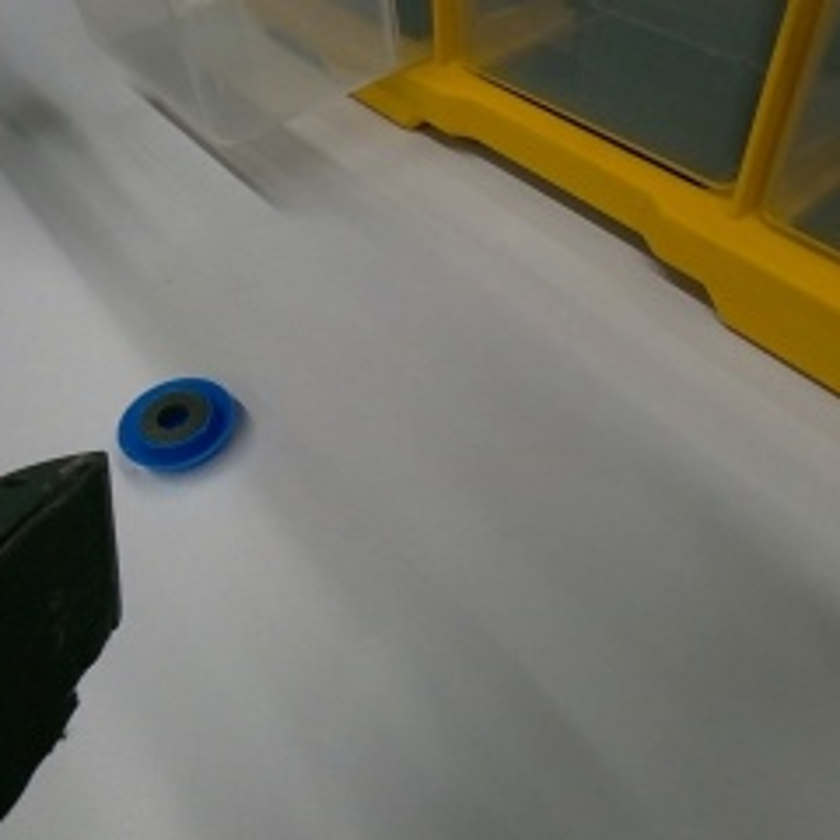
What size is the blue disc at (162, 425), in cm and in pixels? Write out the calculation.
Real size ≈ 3.0 cm
Edge pixels: (120, 425), (236, 425)
Apparent size = 236 - 120 = 116 px
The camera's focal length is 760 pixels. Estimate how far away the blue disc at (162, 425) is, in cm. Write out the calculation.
Distance = focal length · real size / apparent size = 760 · 3.0 / 116 = 19.7 cm
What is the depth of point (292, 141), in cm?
28.7
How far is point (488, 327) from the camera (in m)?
0.213
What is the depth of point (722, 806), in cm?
13.1
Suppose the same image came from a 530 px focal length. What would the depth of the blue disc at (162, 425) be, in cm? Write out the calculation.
Distance = focal length · real size / apparent size = 530 · 3.0 / 116 = 13.7 cm
